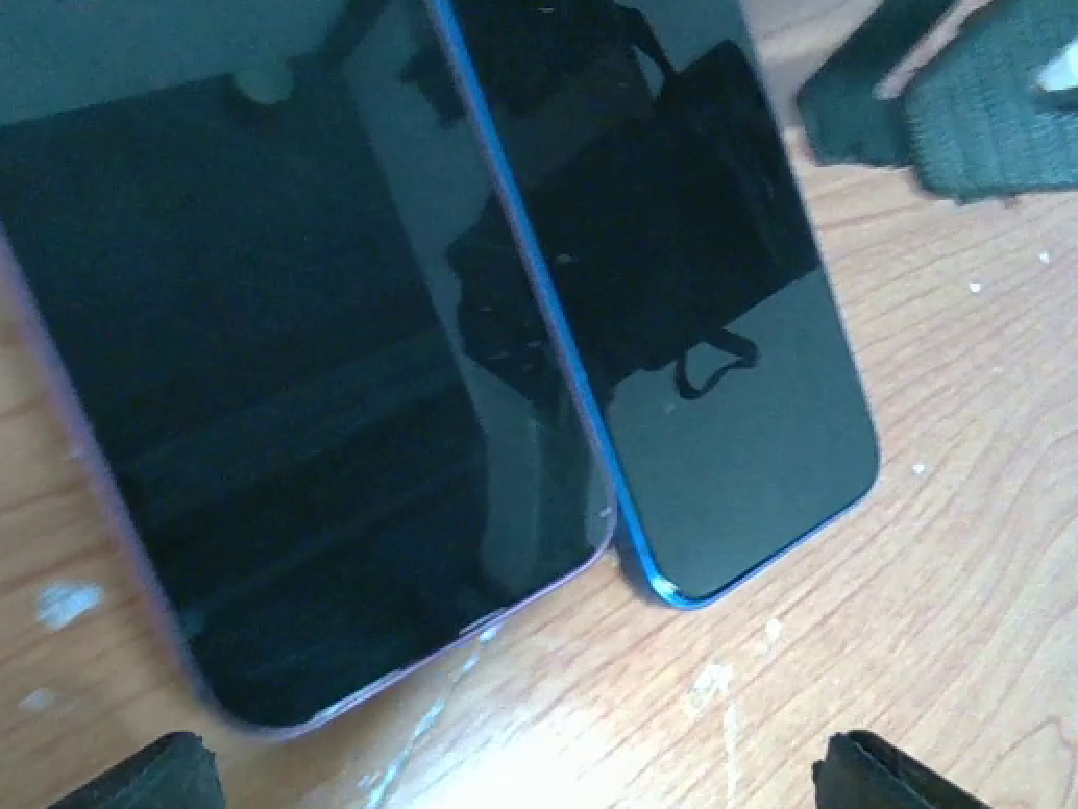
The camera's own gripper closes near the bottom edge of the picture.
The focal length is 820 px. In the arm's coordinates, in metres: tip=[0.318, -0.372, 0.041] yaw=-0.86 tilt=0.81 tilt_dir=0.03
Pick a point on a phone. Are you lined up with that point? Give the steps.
Phone: at (217, 184)
Spot straight below the gripper: (407, 750)
Offset right in the image ~ -0.033 m
Offset up in the image ~ 0.075 m
Image right, in the arm's axes = (cos(yaw), sin(yaw)) = (cos(-0.86), sin(-0.86)) = (0.652, -0.758)
Image up, in the arm's axes = (-sin(yaw), cos(yaw)) = (0.758, 0.652)
Move = offset right * image right + offset up * image up = -0.033 * (0.652, -0.758) + 0.075 * (0.758, 0.652) = (0.035, 0.074) m
New position = tip + move = (0.318, -0.372) + (0.035, 0.074) = (0.353, -0.298) m
Distance to move = sqrt(0.035**2 + 0.074**2) = 0.082 m
Lined up (within 0.02 m)? 0.082 >= 0.02, so no
